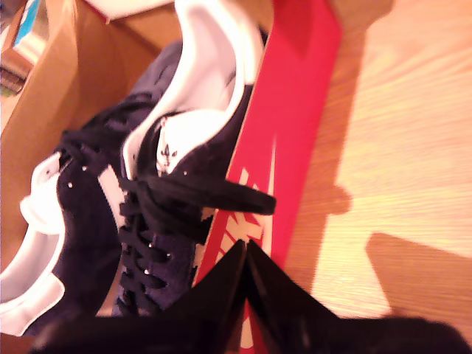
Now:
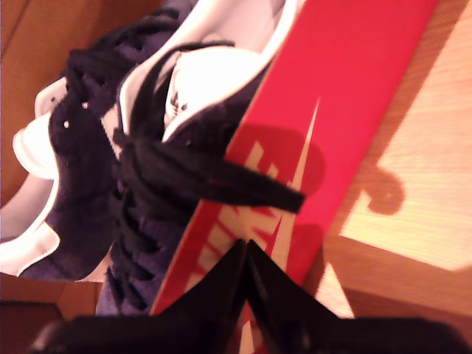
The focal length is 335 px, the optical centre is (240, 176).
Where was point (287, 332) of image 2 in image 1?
on the gripper
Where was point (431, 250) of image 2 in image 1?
[326, 255]
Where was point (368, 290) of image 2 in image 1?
hidden
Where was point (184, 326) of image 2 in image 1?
on the gripper
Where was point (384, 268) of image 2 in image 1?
[299, 274]
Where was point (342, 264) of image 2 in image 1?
hidden
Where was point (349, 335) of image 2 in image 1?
on the gripper
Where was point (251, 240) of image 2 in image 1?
on the gripper
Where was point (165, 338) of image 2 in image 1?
on the gripper
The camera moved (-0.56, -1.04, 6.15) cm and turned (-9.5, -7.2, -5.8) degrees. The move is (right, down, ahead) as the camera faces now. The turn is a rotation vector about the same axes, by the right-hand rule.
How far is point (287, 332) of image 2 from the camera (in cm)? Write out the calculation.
Same point in image 1: it moves with the camera, so can't triangulate
Depth by eye ~ 6.6 cm
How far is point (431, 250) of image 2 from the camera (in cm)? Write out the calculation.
Same point in image 1: (326, 255)
Lens distortion: small
Corrected for the turn = (326, 255) rotated by (9.5, 7.2, 5.8) degrees = (364, 210)
Parallax in x = 364 - 431 = -67 px
Pixels from centre = 364 - 240 = 124 px
Depth = (focal length * move right - pixels from centre * move ahead) / parallax = (335 * (-0.56) - 124 * 6.15) / (-67) = (-187.6 - 762.6) / (-67) = -950.2 / (-67) = 14.2 cm
